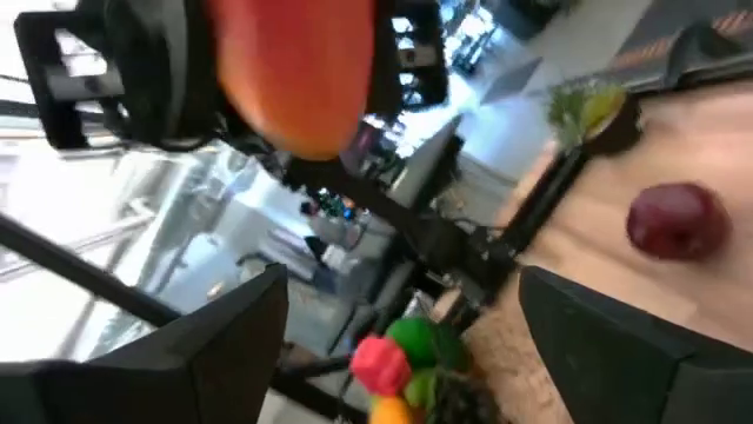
Should the dark red apple at pixel (x=678, y=217) go left or right if it is to be horizontally centred in this photo?
left

Up or down: where is the fruit at pixel (x=398, y=408) in the image relative to the dark red apple at pixel (x=678, y=217)?
down

With the dark red apple at pixel (x=678, y=217) as the reference, is the fruit at pixel (x=398, y=408) to its left or right in the image?
left

